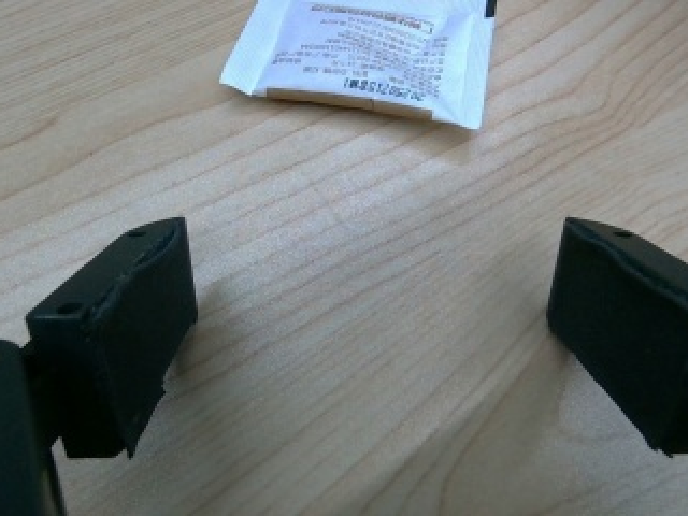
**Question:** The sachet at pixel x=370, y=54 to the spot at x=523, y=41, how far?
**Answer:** 0.05 meters

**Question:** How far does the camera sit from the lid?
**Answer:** No lid in view, so I can't say.

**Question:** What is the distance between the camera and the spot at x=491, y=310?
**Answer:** 0.10 meters

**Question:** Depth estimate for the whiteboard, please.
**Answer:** This image doesn't seem to have a whiteboard in it.

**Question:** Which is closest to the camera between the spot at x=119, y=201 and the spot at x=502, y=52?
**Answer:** the spot at x=119, y=201

